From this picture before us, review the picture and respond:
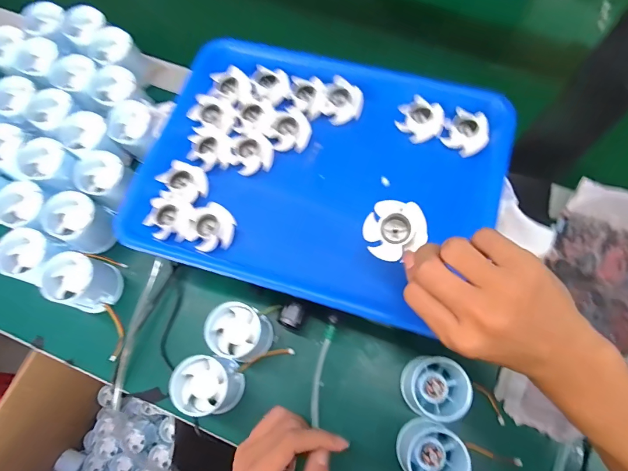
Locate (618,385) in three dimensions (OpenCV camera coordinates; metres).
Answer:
(0.187, 0.092, 0.213)

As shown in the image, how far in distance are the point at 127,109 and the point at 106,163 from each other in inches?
2.73

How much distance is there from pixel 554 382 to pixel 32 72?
62.6 cm

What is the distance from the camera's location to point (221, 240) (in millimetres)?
351

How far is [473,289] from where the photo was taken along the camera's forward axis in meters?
0.206

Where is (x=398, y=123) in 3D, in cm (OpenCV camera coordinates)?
(8.8, -11.6, 38.7)

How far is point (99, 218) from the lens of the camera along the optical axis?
0.412 meters

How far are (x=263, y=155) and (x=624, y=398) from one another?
1.114 feet

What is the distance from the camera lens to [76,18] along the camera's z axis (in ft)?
1.674

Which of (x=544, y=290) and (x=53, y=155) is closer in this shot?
(x=544, y=290)

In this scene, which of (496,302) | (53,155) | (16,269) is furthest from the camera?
(53,155)

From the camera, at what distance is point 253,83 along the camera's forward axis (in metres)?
0.407

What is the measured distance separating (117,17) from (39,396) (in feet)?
3.445

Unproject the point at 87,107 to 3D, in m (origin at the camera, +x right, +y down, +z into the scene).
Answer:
(-0.270, -0.152, 0.462)

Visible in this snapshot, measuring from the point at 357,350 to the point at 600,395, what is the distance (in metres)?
0.205

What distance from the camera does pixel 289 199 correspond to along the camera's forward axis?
0.373 m

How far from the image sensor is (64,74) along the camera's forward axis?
485 mm

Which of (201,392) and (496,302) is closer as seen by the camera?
(496,302)

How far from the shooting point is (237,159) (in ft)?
1.229

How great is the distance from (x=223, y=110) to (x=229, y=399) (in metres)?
0.292

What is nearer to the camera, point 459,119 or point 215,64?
point 459,119

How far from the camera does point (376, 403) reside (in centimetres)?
35.6

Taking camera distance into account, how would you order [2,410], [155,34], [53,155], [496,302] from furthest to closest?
1. [155,34]
2. [2,410]
3. [53,155]
4. [496,302]
